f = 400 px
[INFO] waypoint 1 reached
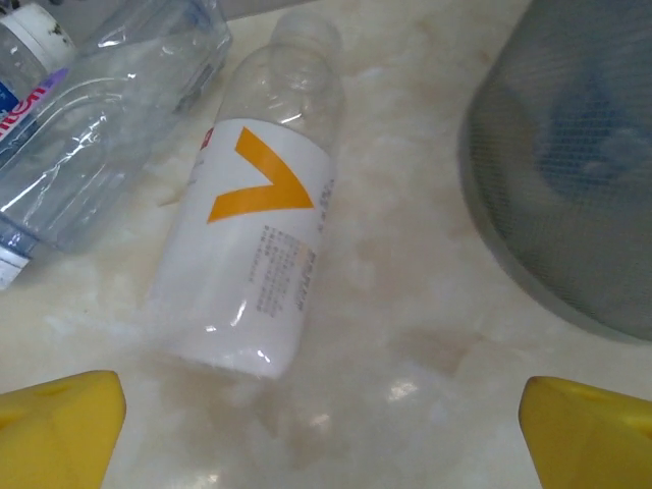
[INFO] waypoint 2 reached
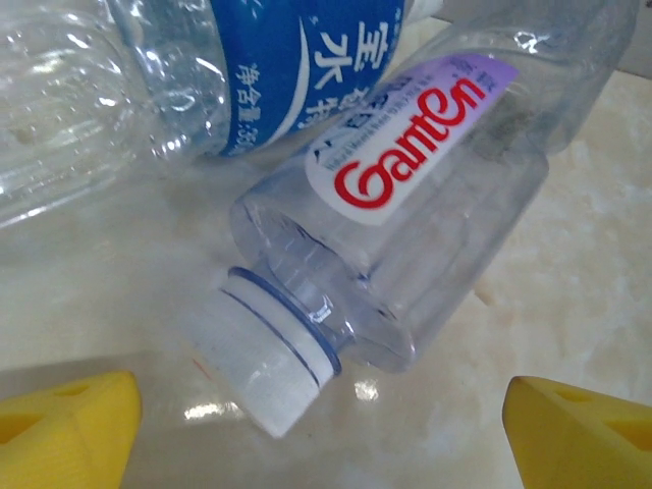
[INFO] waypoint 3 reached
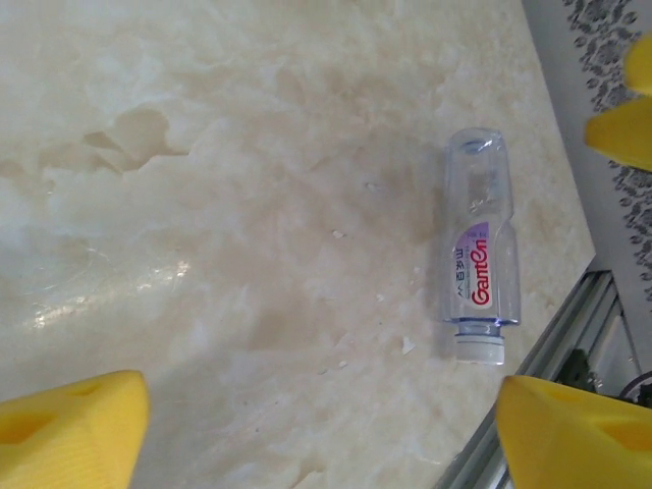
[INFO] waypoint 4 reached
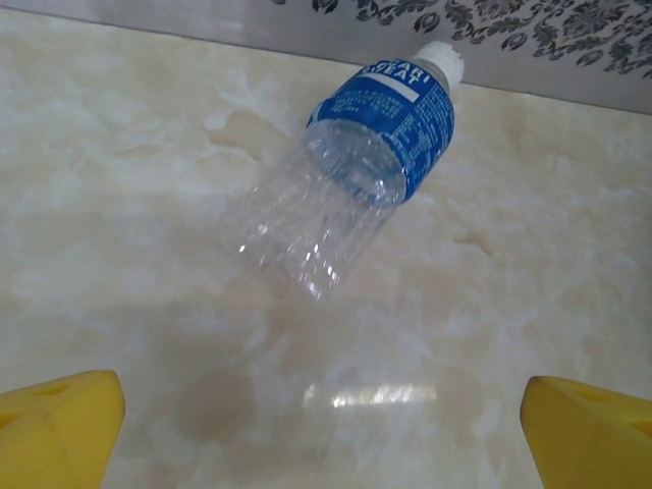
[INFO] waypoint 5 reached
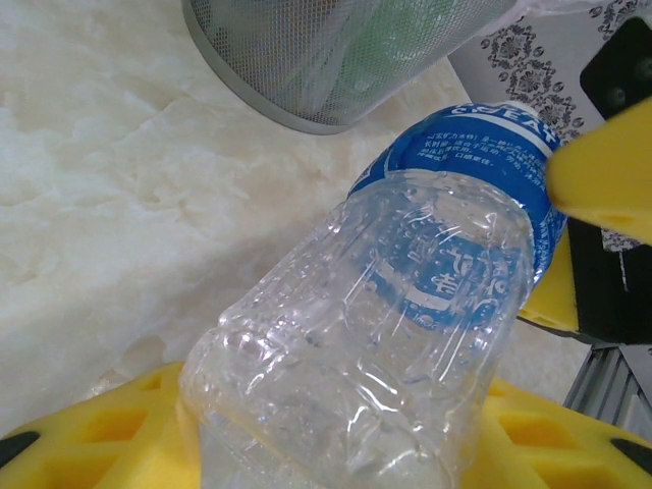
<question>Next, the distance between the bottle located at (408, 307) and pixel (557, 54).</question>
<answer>About 0.649 m.</answer>
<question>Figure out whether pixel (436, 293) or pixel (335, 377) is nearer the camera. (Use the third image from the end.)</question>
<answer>Pixel (335, 377).</answer>
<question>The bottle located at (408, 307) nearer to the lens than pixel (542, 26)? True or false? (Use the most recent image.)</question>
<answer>True.</answer>
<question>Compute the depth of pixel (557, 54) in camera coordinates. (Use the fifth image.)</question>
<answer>About 0.565 m.</answer>
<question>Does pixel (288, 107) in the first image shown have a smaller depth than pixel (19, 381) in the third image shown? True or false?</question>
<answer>False.</answer>
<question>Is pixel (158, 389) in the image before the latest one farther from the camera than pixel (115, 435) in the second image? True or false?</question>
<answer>True.</answer>
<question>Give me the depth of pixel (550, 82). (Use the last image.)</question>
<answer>About 0.582 m.</answer>
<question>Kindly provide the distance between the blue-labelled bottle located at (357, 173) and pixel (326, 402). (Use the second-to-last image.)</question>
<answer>About 0.119 m.</answer>
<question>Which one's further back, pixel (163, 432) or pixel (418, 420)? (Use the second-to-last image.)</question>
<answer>Pixel (418, 420).</answer>
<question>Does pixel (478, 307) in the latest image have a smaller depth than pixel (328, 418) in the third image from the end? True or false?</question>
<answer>True.</answer>
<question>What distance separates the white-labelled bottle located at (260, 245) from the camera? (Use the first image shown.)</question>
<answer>About 0.162 m.</answer>
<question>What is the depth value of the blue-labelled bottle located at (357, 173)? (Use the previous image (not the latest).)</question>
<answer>About 0.198 m.</answer>
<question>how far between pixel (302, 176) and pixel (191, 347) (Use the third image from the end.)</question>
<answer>About 0.119 m.</answer>
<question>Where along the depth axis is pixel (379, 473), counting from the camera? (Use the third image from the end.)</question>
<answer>About 0.251 m.</answer>
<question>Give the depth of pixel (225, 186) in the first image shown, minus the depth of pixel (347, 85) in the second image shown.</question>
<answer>0.068 m.</answer>
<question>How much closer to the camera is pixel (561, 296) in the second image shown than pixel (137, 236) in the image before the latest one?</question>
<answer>0.030 m.</answer>
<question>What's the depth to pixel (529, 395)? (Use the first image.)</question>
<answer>About 0.091 m.</answer>
